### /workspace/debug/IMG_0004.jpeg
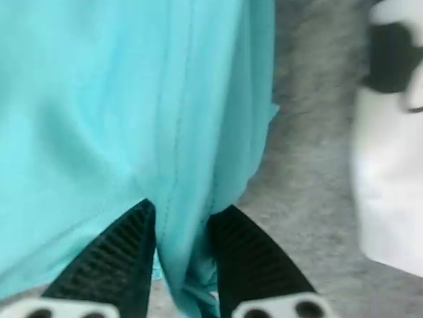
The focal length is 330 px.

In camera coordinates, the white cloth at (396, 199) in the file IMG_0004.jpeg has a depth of 128 mm.
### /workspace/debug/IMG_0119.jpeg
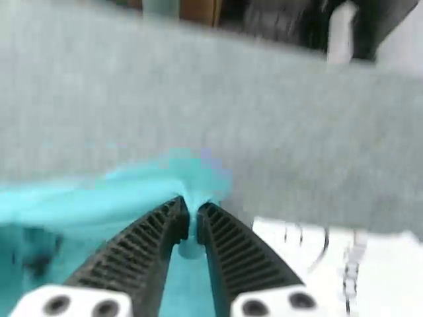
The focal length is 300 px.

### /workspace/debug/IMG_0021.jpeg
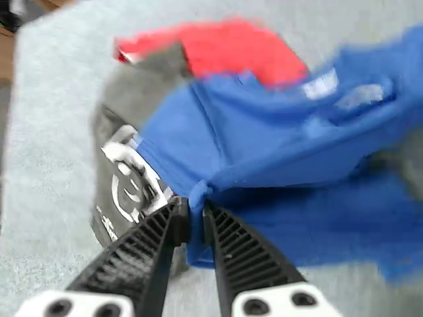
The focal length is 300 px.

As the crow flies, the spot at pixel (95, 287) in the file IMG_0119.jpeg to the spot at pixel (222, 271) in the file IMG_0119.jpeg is 35 mm.
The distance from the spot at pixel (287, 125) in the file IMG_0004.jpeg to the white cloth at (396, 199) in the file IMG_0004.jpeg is 50 mm.
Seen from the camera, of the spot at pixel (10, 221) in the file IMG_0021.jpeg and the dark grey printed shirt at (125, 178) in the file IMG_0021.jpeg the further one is the spot at pixel (10, 221) in the file IMG_0021.jpeg.
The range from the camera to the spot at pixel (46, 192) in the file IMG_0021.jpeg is 450 mm.
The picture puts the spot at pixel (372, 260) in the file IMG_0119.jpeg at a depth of 287 mm.
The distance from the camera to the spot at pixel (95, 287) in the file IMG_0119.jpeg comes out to 80 mm.
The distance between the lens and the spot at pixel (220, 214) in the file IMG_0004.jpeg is 122 mm.
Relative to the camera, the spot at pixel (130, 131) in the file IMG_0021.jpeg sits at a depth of 353 mm.
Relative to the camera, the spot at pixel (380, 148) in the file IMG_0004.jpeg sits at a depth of 121 mm.
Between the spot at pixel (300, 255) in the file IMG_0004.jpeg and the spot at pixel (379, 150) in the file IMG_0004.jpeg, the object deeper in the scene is the spot at pixel (300, 255) in the file IMG_0004.jpeg.
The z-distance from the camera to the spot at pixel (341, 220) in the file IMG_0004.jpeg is 161 mm.
